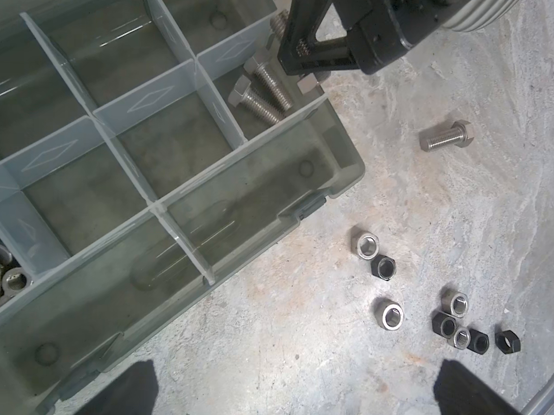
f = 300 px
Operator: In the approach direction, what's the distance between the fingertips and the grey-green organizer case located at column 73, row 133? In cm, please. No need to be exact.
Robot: 13 centimetres
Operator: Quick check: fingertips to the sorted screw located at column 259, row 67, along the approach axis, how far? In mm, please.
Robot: 220 millimetres
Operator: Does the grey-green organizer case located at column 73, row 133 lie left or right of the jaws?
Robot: Left
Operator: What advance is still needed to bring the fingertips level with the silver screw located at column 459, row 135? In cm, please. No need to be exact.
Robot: 25 centimetres
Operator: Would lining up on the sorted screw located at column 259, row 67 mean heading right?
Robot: No
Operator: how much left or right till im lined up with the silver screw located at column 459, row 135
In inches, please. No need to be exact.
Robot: Right by 7 inches
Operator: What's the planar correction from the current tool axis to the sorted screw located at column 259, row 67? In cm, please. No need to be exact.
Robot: Left by 3 centimetres, up by 7 centimetres
